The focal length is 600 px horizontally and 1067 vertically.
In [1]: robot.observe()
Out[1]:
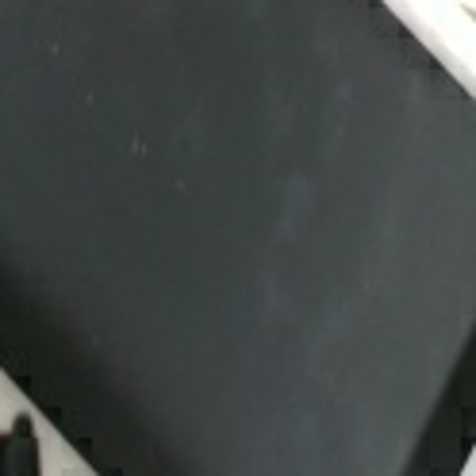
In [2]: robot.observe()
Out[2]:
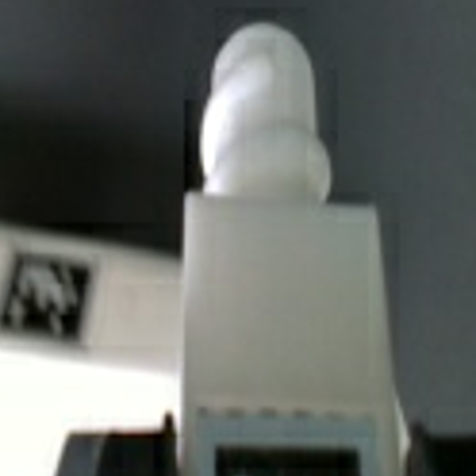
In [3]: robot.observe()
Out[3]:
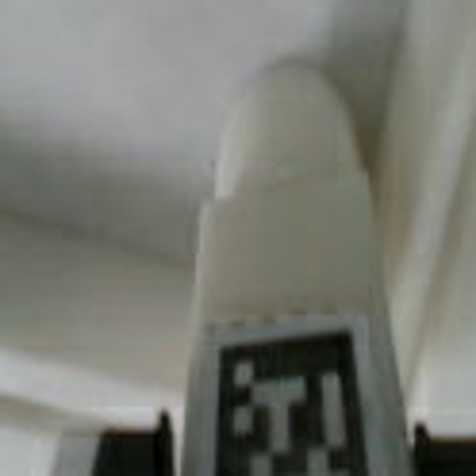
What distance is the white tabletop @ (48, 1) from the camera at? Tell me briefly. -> Looks like 12.3 centimetres.
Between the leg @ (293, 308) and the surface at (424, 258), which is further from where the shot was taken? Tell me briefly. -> The surface at (424, 258) is deeper.
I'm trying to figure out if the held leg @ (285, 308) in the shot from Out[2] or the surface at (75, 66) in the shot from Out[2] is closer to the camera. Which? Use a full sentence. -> The held leg @ (285, 308) in the shot from Out[2] sits closer.
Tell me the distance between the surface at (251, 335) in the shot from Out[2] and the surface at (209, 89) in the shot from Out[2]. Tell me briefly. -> Approximately 9.7 centimetres.
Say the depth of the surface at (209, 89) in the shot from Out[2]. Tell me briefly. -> I'd say 17.0 centimetres.
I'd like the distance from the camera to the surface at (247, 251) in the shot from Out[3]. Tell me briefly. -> It's roughly 8.3 centimetres from the lens.
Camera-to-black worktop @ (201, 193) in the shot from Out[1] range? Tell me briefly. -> It's 18.6 centimetres away.
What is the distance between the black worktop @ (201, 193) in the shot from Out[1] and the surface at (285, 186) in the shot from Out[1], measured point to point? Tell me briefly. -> Straight line: 2.7 centimetres.
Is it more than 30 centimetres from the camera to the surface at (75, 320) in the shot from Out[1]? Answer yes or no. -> No
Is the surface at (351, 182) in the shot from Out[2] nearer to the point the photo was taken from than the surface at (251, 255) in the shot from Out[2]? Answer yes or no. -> No
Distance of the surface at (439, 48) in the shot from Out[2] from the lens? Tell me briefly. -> Roughly 17.1 centimetres from the viewpoint.
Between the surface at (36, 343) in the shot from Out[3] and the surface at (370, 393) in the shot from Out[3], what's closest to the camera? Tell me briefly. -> the surface at (370, 393) in the shot from Out[3]
